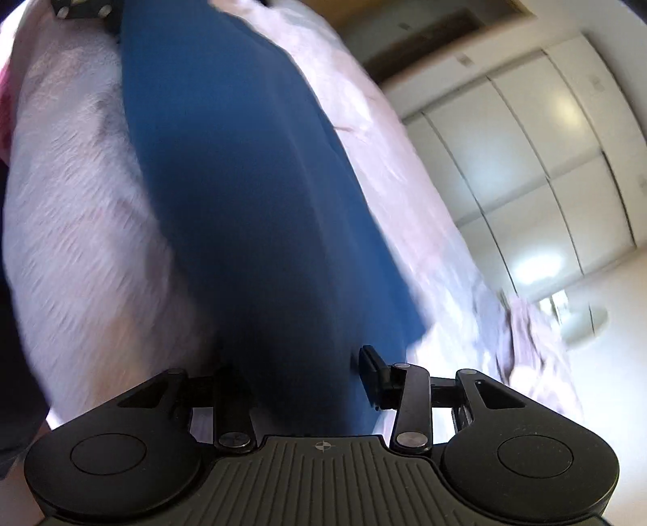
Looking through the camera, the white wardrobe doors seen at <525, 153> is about 1.7 m away.
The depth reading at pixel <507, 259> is 2.0 m.
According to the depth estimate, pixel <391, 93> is 1.9 m from the camera.
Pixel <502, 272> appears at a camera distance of 2.0 m.
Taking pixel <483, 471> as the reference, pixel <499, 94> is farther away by 1.5 m.
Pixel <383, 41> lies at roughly 2.5 m from the camera.
